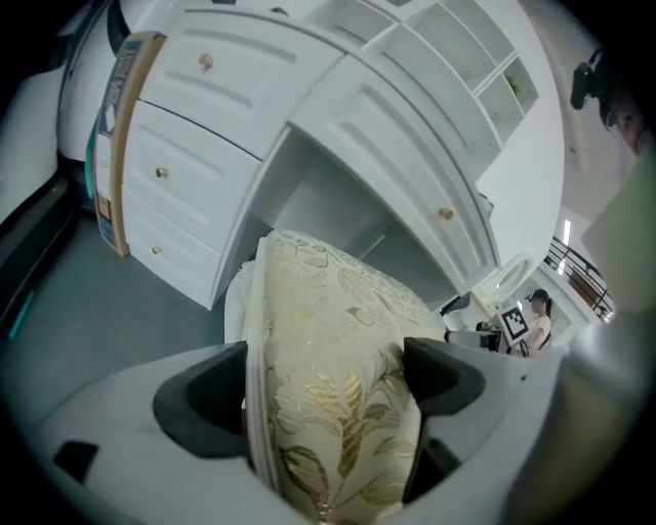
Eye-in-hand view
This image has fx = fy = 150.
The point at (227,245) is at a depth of 12.2in.
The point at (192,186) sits 8.9in from the camera.
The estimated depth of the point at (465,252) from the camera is 11.8in.
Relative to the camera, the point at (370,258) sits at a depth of 37.5in.
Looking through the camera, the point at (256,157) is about 8.3in away.
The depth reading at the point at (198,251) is 12.4in.
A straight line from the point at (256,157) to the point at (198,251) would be 10.5in long.
